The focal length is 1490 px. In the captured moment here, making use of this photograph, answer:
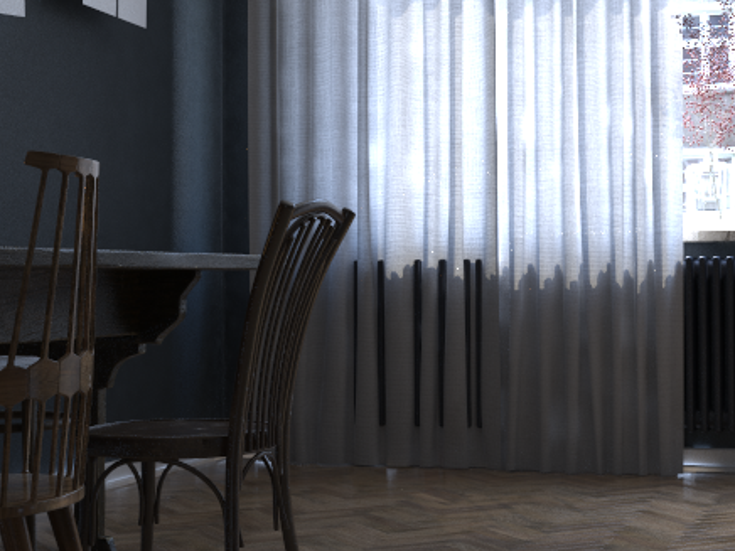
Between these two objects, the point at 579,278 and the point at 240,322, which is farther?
the point at 240,322

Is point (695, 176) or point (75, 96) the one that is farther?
point (695, 176)

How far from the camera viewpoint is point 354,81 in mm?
5462

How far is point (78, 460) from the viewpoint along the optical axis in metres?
2.17

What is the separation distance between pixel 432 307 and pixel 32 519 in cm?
211

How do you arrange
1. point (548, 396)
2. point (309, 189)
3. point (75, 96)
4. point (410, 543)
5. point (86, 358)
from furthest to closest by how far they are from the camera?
1. point (309, 189)
2. point (548, 396)
3. point (75, 96)
4. point (410, 543)
5. point (86, 358)

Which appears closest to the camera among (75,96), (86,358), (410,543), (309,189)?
(86,358)

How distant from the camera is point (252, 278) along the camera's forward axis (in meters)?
5.54

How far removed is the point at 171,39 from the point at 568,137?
1479mm

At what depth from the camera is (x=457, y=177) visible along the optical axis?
527 centimetres

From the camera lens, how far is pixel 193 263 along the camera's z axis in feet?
9.14

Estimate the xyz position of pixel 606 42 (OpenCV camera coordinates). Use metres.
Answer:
(0.83, -0.80, 5.11)

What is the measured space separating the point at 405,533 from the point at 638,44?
1.98 meters

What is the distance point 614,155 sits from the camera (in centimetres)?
505

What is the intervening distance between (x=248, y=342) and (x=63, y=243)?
2.25 metres

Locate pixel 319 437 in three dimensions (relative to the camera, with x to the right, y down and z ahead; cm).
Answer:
(-17, 59, 547)

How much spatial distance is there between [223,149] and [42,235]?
4.27ft

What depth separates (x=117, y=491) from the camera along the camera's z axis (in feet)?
15.9

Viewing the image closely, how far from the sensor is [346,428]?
5.46m

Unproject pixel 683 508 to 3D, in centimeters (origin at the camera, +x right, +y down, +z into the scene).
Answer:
(92, 68, 433)

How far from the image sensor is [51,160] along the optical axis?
2075 millimetres

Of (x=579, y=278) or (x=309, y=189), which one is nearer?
(x=579, y=278)

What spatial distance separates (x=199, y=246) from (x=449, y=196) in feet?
3.24
